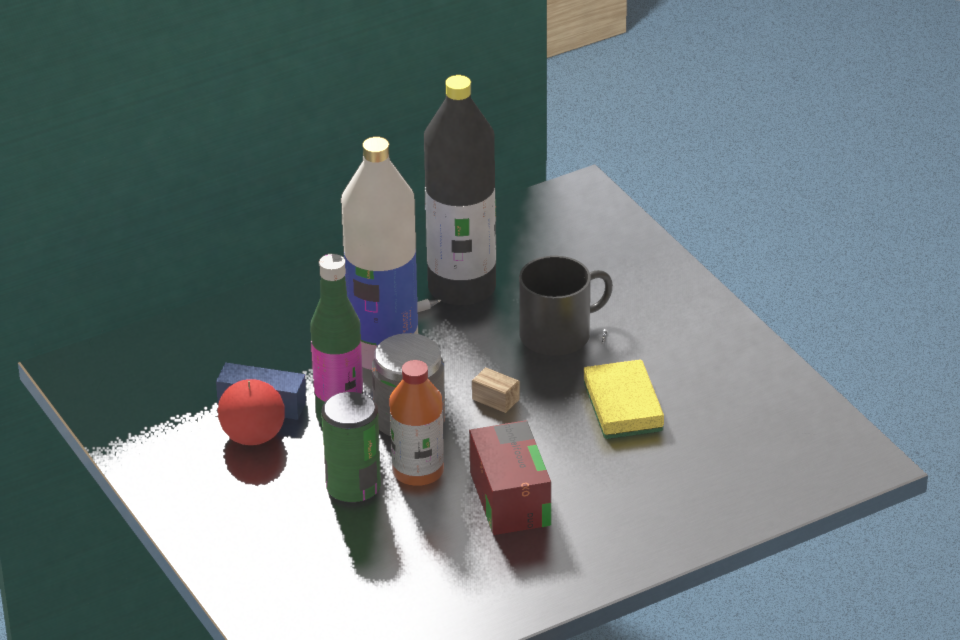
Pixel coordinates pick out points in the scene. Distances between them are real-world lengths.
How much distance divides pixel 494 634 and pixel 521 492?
0.618 ft

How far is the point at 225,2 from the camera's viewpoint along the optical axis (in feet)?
13.312

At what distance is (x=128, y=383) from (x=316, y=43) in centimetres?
53.1

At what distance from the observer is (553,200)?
14.008ft

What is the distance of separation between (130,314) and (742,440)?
2.905 ft

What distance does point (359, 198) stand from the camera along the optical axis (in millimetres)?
3844

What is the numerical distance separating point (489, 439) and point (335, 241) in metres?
0.684

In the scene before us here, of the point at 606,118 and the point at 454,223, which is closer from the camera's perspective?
the point at 454,223

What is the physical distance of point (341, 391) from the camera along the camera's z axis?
3860 millimetres

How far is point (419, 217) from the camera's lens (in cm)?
442.8

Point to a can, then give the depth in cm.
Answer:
(351,447), 372.8 cm

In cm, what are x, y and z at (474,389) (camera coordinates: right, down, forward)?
(-0.7, 8.5, 392.3)

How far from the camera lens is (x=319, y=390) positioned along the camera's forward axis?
3870 millimetres

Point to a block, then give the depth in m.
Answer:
[495,390], 3.902 m

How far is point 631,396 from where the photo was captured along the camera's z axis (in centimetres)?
389.9

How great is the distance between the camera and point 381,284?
390.2cm

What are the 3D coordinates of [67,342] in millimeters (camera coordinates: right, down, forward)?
(-545, 30, 4225)

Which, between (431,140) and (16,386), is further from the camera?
(16,386)
